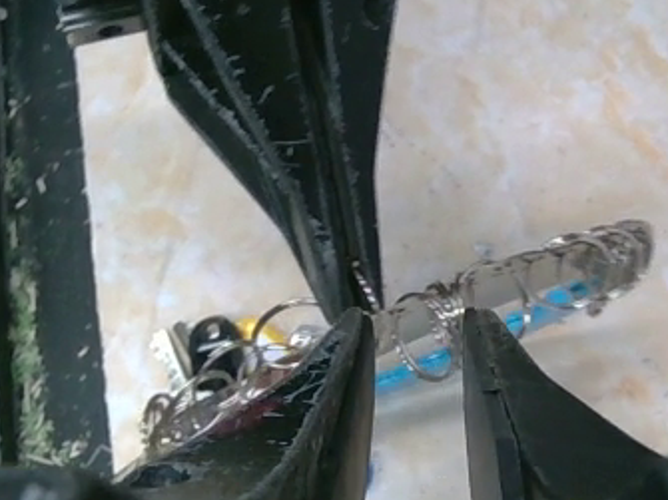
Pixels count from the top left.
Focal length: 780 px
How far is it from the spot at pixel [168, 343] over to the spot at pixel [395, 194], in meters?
Roughly 0.115 meters.
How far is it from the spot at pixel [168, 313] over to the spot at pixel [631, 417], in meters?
Roughly 0.196 meters.
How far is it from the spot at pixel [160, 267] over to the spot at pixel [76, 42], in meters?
Roughly 0.161 meters.
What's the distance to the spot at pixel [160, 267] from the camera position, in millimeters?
That's 347 millimeters.
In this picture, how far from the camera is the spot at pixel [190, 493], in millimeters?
Looks like 69 millimeters.
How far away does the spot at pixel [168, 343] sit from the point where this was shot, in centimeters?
33.5 centimeters from the camera.
